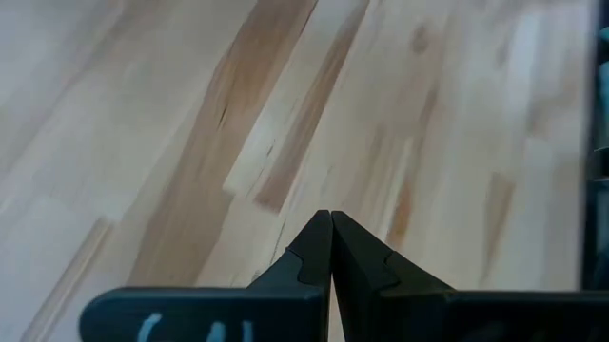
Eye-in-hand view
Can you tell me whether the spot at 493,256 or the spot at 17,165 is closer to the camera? The spot at 17,165 sits closer.
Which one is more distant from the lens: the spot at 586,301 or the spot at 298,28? The spot at 298,28 is the farther one.
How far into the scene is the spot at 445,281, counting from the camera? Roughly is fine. I'd estimate 26 centimetres.
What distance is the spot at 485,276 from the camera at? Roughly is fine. I'd estimate 27 centimetres.
